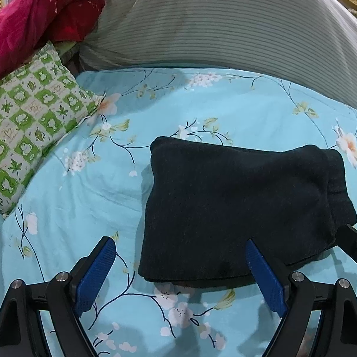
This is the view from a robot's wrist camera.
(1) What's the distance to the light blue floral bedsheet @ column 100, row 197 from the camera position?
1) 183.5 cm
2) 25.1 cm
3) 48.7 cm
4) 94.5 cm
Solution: 2)
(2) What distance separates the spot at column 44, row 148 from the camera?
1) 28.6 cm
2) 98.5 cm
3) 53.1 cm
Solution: 1)
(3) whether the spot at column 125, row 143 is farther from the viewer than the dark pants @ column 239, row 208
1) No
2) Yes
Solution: 2)
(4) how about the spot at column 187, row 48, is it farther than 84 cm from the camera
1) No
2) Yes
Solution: 1)
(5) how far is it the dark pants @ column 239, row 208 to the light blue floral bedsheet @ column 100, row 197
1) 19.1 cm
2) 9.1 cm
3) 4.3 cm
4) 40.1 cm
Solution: 1)
